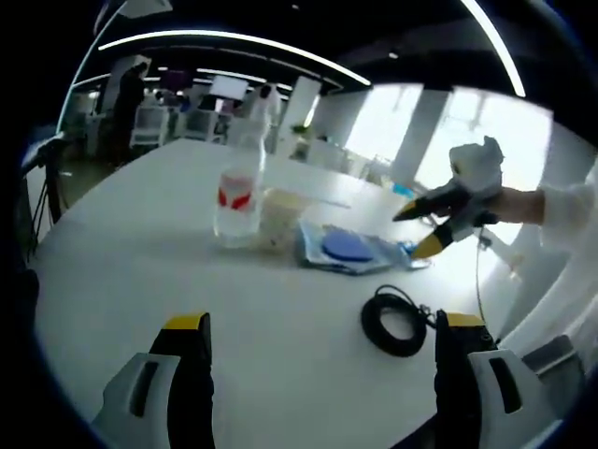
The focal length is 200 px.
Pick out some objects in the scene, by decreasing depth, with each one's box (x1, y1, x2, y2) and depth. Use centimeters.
computer monitor: [209, 76, 249, 100], 227.1 cm
computer monitor: [198, 94, 218, 110], 217.7 cm
white office chair: [182, 109, 218, 142], 197.0 cm
blue plastic packet: [392, 183, 415, 199], 186.4 cm
white office chair: [306, 139, 349, 173], 167.6 cm
white office chair: [225, 117, 272, 152], 132.2 cm
black cable coil: [361, 284, 435, 357], 27.5 cm
beige cup: [259, 189, 312, 252], 25.7 cm
clear plastic bottle: [213, 123, 265, 248], 24.0 cm

